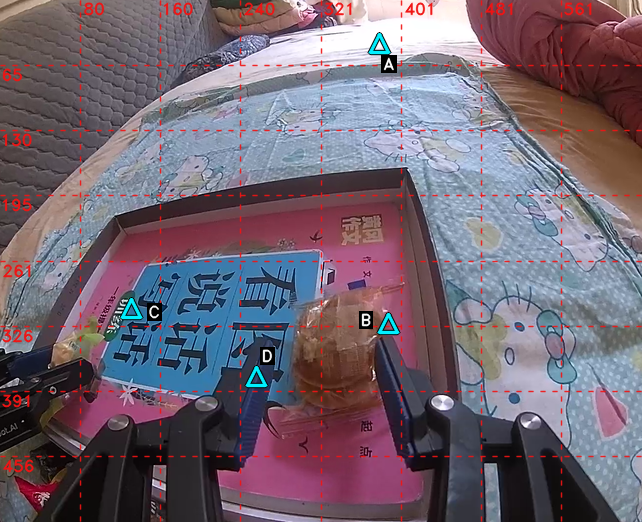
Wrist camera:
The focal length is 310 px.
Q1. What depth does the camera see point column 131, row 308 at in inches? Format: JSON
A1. {"estimate_in": 8.5}

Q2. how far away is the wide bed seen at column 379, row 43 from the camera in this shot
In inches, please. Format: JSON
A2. {"estimate_in": 28.6}

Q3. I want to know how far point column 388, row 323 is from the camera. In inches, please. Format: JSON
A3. {"estimate_in": 6.6}

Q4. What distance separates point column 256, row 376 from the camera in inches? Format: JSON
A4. {"estimate_in": 3.6}

